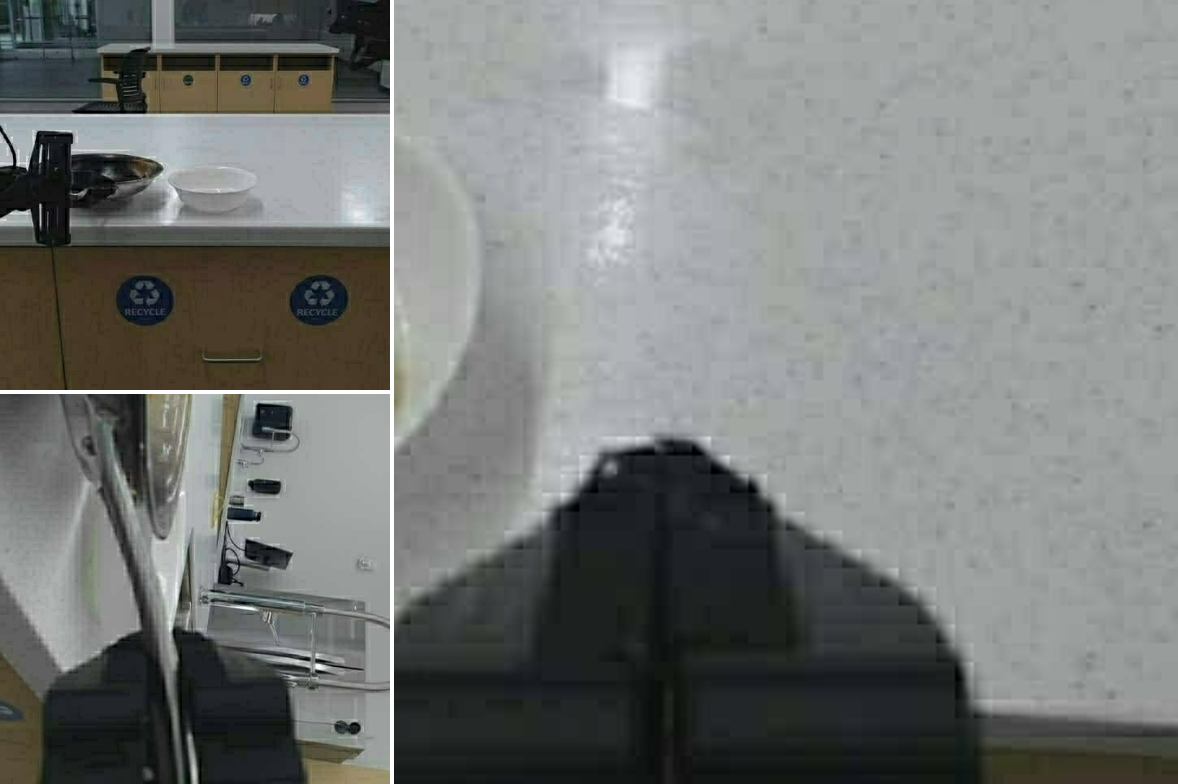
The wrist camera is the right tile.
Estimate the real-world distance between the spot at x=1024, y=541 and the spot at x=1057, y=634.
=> My estimate is 2.7 centimetres.
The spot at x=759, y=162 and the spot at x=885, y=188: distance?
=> Close to 4.0 centimetres.
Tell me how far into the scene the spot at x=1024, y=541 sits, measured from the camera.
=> The spot at x=1024, y=541 sits about 40.8 centimetres away.
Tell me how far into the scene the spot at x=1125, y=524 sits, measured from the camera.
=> Close to 40.7 centimetres.
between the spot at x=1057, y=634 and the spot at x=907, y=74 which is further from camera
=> My answer is the spot at x=907, y=74.
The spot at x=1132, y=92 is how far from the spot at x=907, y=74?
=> 6.9 centimetres or so.
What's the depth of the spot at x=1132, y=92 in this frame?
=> Roughly 46.9 centimetres.
